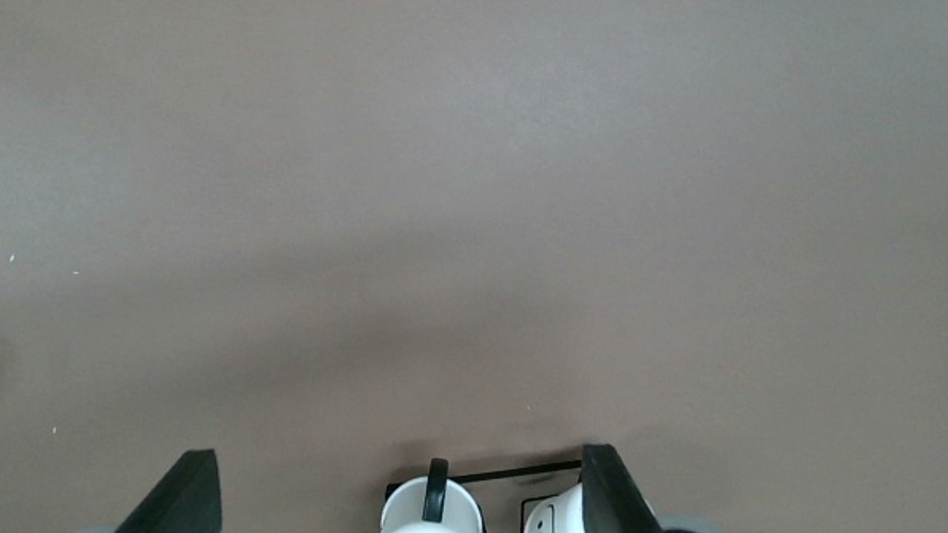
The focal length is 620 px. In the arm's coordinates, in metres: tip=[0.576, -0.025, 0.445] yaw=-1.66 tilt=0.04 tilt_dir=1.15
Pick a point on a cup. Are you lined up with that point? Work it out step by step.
Cup: at (430, 529)
Where the gripper would land: (446, 247)
Offset right in the image ≈ -0.013 m
Offset up in the image ≈ -0.212 m
Image right, in the arm's axes = (cos(yaw), sin(yaw)) = (cos(-1.66), sin(-1.66)) = (-0.089, -0.996)
Image up, in the arm's axes = (-sin(yaw), cos(yaw)) = (0.996, -0.089)
Move = offset right × image right + offset up × image up = -0.013 × (-0.089, -0.996) + (-0.212) × (0.996, -0.089) = (-0.210, 0.032) m
Target = tip + move = (0.576, -0.025) + (-0.210, 0.032) = (0.366, 0.007) m
Length of the move = √((-0.210)² + 0.032²) = 0.212 m
Lined up (within 0.02 m)? 0.212 ≥ 0.02, so no
